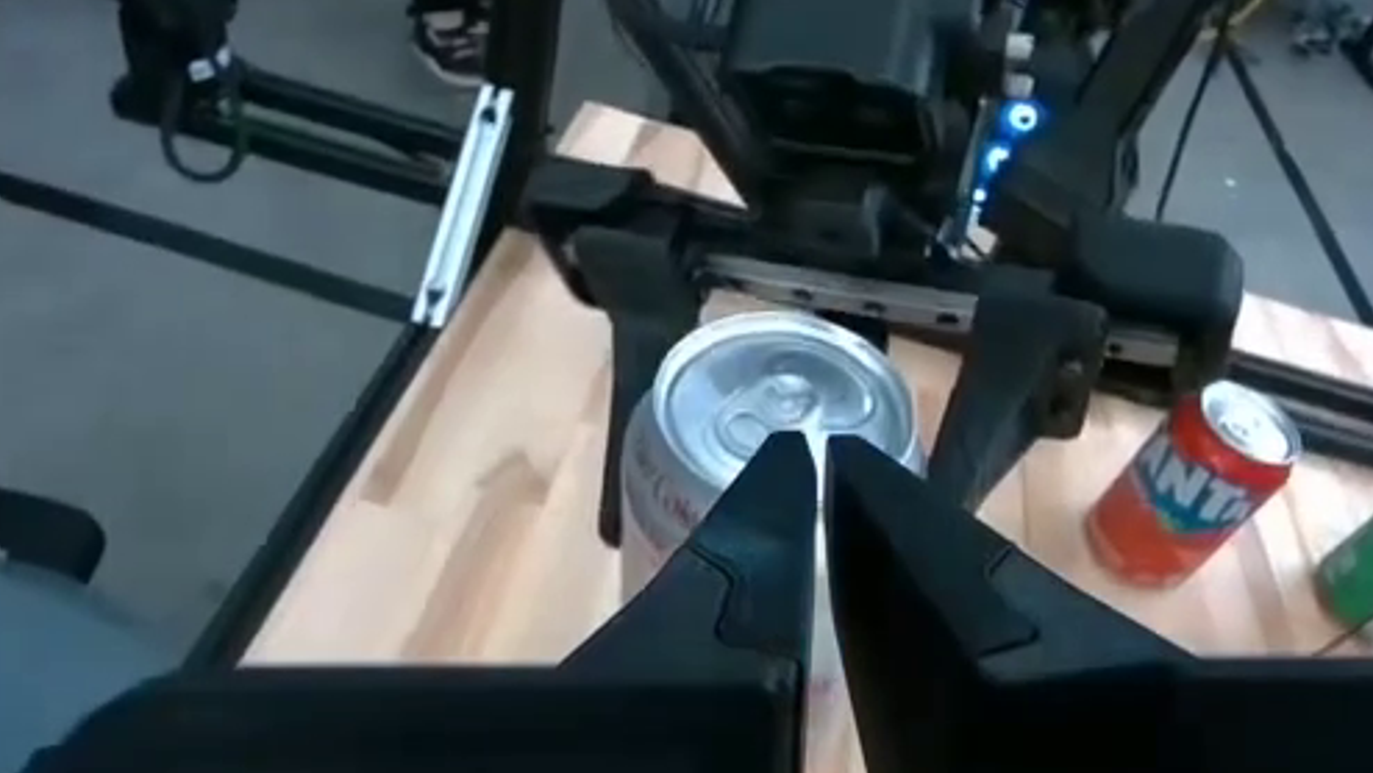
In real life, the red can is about 0.130 m long.
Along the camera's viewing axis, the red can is 0.461 m out.
